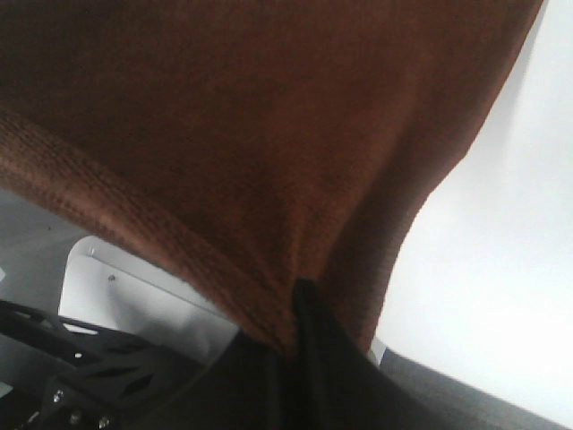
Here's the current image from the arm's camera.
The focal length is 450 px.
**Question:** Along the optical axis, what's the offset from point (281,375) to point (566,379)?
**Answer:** 0.226 m

